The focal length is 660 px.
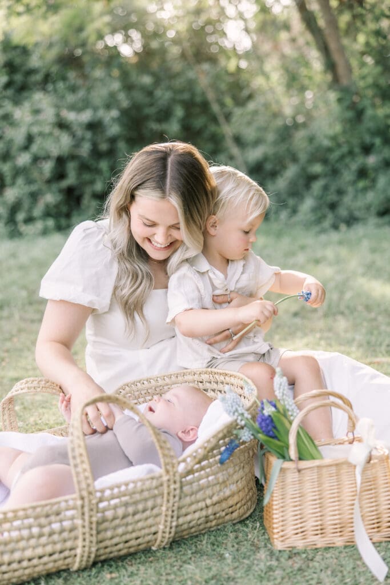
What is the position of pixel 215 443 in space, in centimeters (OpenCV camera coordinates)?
(6, 47, 205)

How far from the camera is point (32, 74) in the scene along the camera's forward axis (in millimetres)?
9977

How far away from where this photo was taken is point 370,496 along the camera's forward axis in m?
2.04

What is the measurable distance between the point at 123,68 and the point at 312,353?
8.07 metres

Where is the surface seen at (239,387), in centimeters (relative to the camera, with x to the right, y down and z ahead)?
(17, 36, 252)

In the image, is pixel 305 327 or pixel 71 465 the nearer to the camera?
pixel 71 465

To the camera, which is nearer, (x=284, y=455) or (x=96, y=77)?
(x=284, y=455)

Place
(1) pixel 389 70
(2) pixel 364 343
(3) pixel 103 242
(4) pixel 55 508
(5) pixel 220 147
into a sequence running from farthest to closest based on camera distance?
(5) pixel 220 147, (1) pixel 389 70, (2) pixel 364 343, (3) pixel 103 242, (4) pixel 55 508

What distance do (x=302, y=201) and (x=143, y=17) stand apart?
11.9ft

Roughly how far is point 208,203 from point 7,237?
25.4 ft

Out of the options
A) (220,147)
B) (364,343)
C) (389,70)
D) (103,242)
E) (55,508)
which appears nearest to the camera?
(55,508)

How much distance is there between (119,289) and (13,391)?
1.87ft

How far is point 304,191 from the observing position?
30.5 feet

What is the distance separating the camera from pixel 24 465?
212cm

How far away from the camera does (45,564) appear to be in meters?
1.89

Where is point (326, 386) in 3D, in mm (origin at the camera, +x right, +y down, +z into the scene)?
(534, 381, 2668)

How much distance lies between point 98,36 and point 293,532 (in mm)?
8538

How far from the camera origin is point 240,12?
30.5ft

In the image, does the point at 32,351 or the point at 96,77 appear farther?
the point at 96,77

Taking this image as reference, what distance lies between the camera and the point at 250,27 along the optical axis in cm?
945

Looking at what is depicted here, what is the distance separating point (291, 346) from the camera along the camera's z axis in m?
4.54

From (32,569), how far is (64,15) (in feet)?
25.5

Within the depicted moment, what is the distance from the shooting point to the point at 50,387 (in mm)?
2475
